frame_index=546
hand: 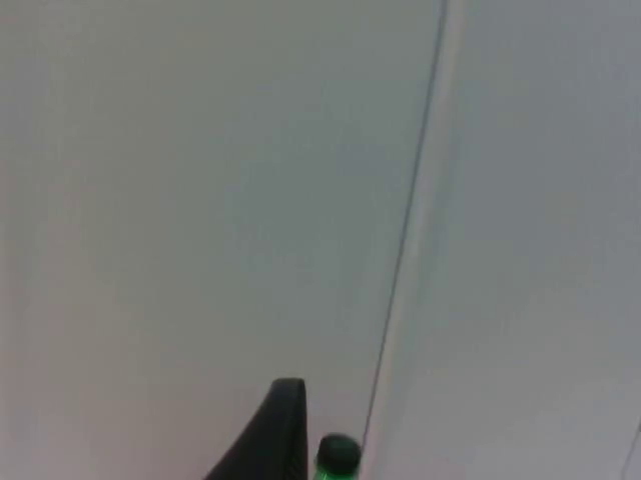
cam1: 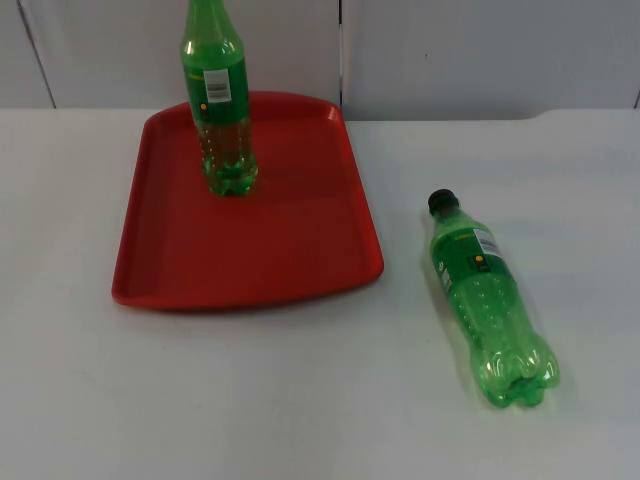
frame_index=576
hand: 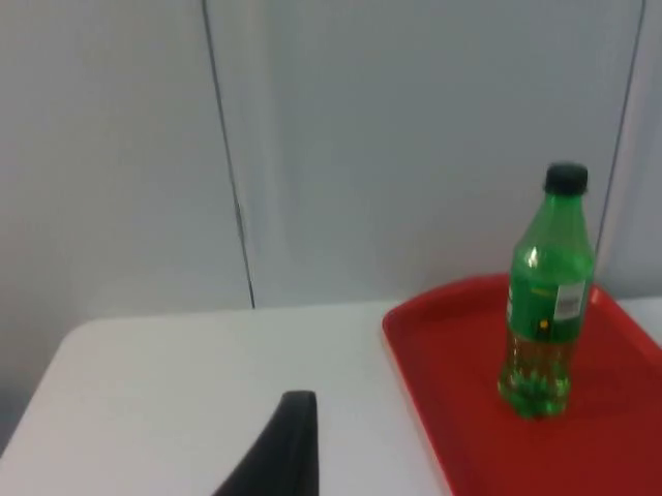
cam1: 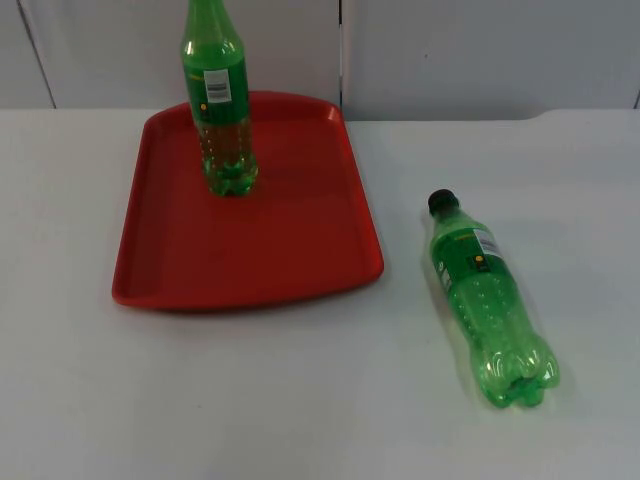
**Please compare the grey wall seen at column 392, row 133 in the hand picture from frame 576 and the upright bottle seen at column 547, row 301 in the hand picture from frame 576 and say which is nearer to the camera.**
the upright bottle

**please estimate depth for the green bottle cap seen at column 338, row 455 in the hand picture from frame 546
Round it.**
16 inches

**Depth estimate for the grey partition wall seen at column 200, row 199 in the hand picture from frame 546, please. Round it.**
20 inches

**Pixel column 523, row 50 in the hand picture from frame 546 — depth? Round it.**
19 inches

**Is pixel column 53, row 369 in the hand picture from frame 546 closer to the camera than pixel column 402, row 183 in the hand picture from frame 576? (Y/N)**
Y

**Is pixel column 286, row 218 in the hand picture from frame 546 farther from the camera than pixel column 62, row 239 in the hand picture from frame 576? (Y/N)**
N

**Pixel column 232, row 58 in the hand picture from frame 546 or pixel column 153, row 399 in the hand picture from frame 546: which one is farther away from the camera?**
pixel column 153, row 399 in the hand picture from frame 546

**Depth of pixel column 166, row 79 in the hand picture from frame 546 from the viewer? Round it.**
18 inches

